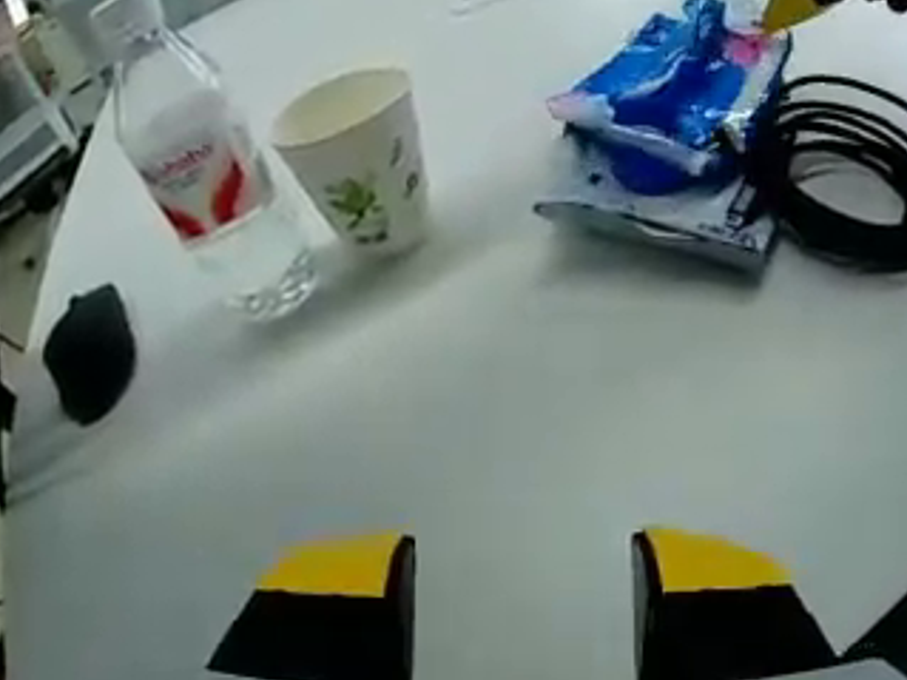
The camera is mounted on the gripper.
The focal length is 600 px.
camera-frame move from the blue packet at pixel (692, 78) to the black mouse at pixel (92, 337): 13.1 inches to the left, 5.5 inches down and 1.2 inches back
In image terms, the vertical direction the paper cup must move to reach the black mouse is down.
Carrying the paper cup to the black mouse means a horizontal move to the left in the frame.
